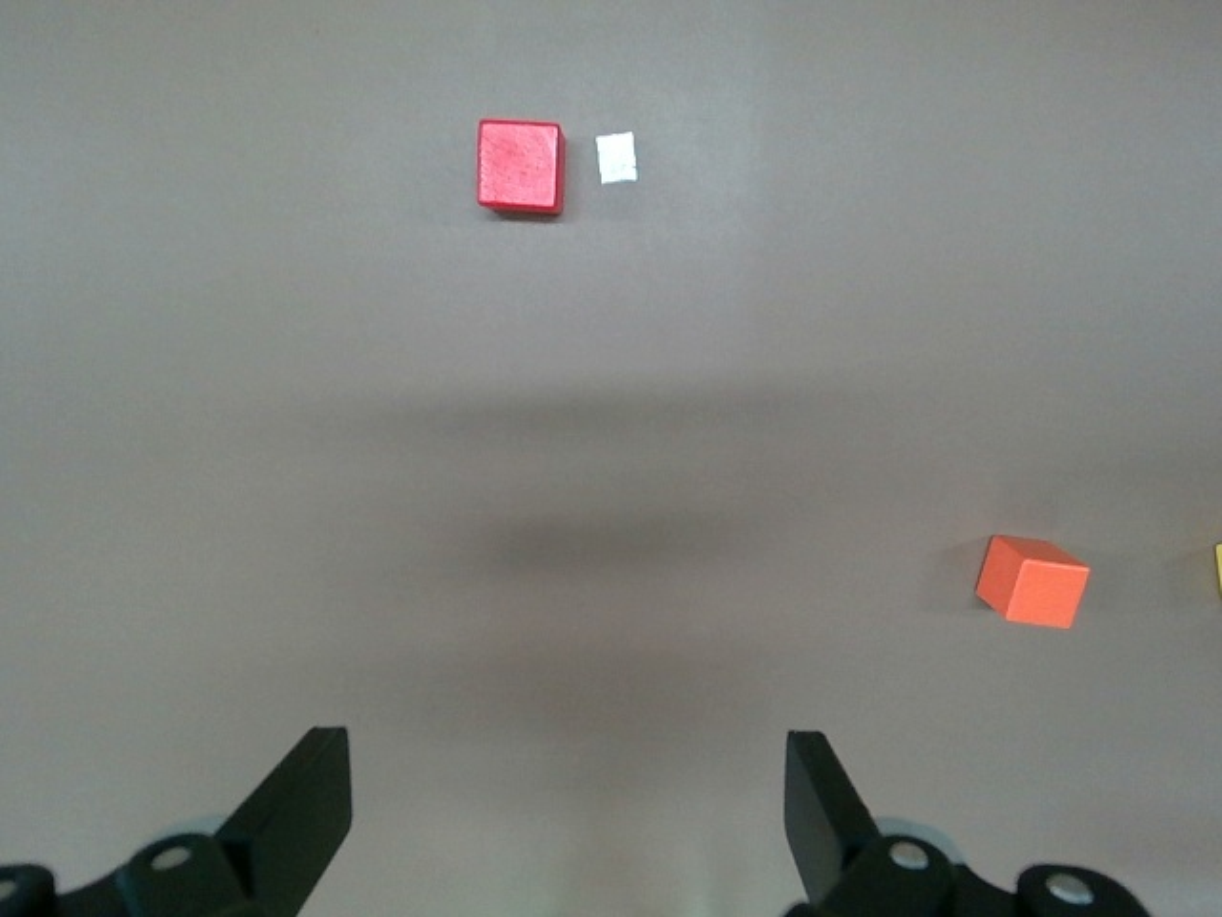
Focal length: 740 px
> Would a hand coming straight in from the right edge of the frame pass the red block at pixel 520,165's horizontal position before reaching the orange cube at pixel 1032,581's? Answer in JSON.
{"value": "no"}
> Suppose the orange cube at pixel 1032,581 is to be moved into the red block at pixel 520,165's column of the photo. Is the needed shift toward the left? Answer in JSON.
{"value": "yes"}
